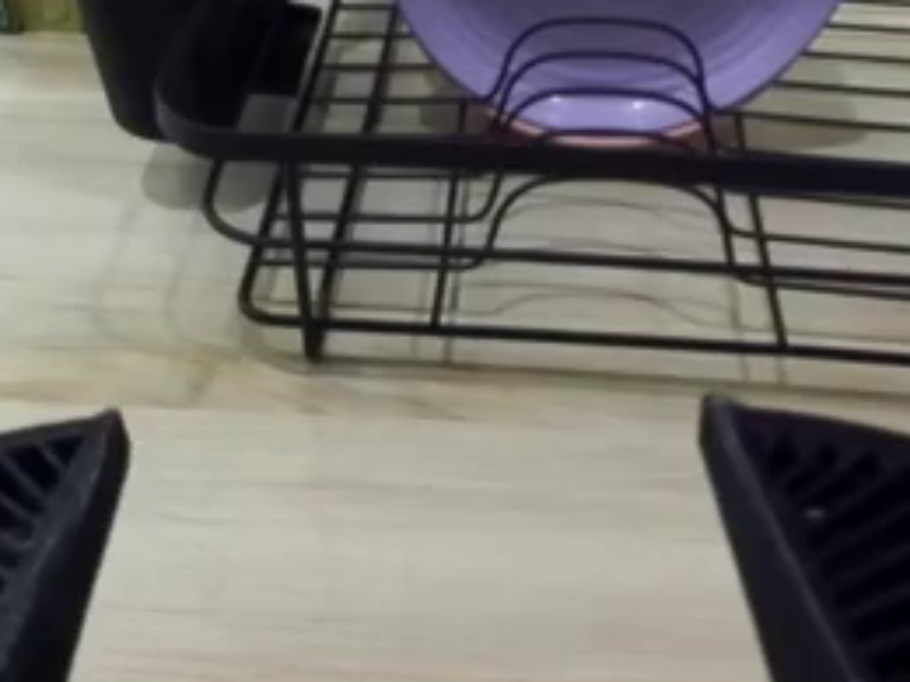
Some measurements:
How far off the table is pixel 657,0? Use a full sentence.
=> Measured up from the table, pixel 657,0 is at 5.8 cm.
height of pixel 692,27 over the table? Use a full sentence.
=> Relative to the table, the height of pixel 692,27 is 4.9 cm.
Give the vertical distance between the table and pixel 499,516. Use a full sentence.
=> Measured up from the table, pixel 499,516 is at 0.0 cm.
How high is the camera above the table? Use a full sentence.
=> The lens's height over the table is 28.6 cm.
